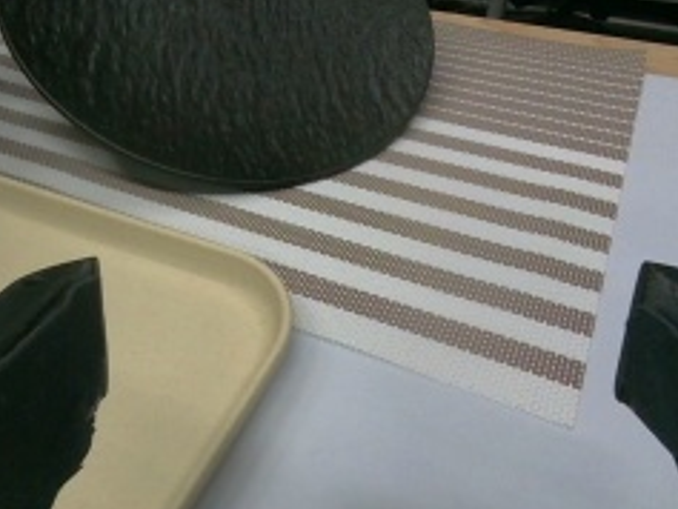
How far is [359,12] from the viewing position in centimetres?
31.6

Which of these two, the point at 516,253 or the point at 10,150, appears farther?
the point at 10,150

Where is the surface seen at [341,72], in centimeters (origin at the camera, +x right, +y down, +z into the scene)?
(0.1, -8.6, 29.7)

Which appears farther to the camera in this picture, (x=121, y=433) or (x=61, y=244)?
(x=61, y=244)

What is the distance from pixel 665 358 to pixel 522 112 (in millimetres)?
253

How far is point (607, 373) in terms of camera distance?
0.20 metres

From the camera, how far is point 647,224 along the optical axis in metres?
0.25

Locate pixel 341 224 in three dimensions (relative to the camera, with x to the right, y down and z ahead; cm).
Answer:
(0.1, -1.2, 24.7)

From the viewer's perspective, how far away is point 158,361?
0.19 m

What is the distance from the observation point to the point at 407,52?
31.7 cm

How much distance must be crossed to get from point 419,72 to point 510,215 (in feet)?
0.33

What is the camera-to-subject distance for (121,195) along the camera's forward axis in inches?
10.20

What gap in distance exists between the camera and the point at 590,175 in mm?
275

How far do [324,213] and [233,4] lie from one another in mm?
118

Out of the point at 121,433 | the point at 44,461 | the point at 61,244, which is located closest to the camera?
the point at 44,461

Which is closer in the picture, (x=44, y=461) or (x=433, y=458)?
(x=44, y=461)

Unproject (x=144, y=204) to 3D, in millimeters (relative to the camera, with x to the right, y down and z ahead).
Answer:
(-81, -21, 255)

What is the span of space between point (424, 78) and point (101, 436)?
0.749 ft

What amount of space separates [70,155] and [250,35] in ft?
0.33

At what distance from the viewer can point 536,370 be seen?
0.20 metres

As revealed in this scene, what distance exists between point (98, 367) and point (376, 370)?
0.12 m

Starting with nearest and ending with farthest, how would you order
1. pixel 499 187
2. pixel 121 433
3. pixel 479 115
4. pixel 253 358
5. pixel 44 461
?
pixel 44 461 < pixel 121 433 < pixel 253 358 < pixel 499 187 < pixel 479 115

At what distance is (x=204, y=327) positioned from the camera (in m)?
0.20
